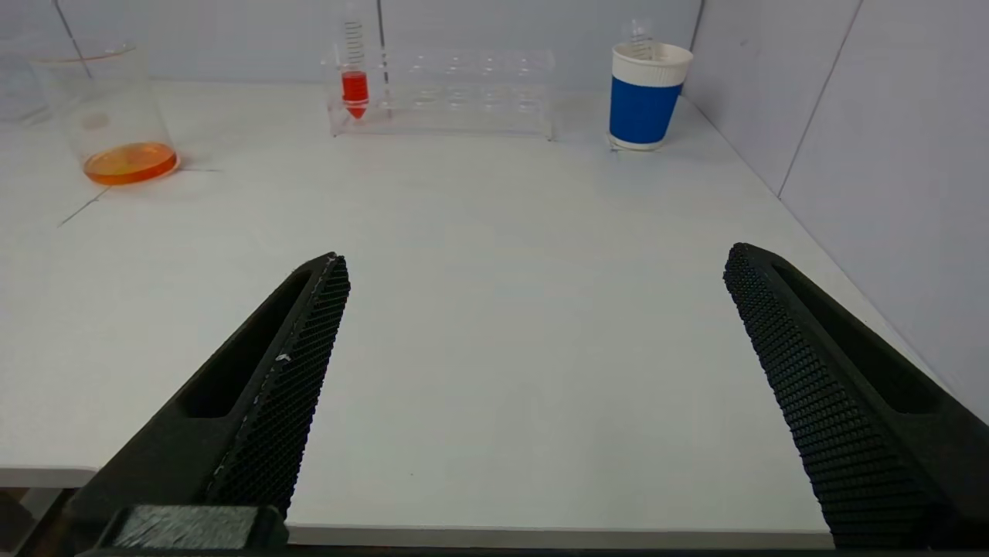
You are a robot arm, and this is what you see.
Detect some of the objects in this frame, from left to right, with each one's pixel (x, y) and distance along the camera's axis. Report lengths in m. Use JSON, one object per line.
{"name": "clear plastic cup", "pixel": [100, 93], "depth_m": 0.390}
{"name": "clear plastic tube", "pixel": [355, 96], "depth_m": 0.524}
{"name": "clear test tube rack", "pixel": [411, 90], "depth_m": 0.545}
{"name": "clear plastic tube", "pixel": [638, 33], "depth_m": 0.636}
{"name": "blue and white paper cup", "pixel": [645, 93], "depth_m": 0.482}

